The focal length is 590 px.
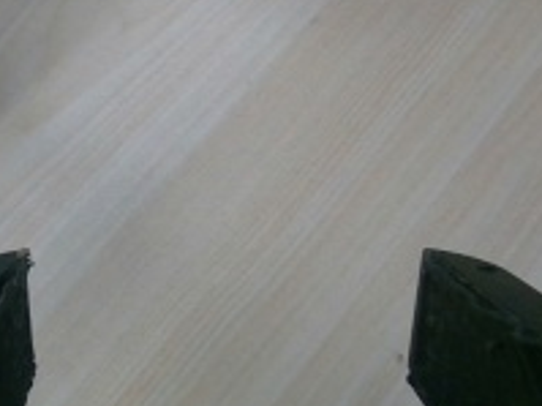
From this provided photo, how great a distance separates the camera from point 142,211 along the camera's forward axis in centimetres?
21.2

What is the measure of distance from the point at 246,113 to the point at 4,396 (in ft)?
0.537

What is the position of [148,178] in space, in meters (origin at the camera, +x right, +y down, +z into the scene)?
(-0.045, -0.009, 0.215)

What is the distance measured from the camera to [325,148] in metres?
0.232

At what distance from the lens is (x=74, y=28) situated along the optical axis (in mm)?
225

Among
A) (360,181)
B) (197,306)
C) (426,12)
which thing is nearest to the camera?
(197,306)

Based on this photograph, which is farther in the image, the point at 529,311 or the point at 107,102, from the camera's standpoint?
the point at 107,102

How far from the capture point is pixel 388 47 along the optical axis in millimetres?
248

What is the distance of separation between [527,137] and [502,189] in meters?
0.024

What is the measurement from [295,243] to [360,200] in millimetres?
30

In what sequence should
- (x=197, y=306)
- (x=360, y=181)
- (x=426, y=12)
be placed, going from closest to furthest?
1. (x=197, y=306)
2. (x=360, y=181)
3. (x=426, y=12)

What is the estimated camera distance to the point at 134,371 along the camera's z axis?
0.644 ft

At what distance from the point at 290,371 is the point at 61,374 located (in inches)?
3.13

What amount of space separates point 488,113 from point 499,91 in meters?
0.011

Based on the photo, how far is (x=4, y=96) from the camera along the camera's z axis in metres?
0.212

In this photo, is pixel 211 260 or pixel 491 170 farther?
pixel 491 170

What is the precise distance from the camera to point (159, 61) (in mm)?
228

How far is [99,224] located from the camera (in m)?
0.207

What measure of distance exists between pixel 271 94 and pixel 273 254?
0.063 m

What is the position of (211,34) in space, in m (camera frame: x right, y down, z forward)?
(-0.024, -0.066, 0.235)

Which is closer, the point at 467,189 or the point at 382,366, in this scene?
the point at 382,366

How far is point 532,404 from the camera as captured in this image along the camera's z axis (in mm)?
75

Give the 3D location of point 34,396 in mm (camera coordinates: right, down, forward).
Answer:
(-80, 66, 187)
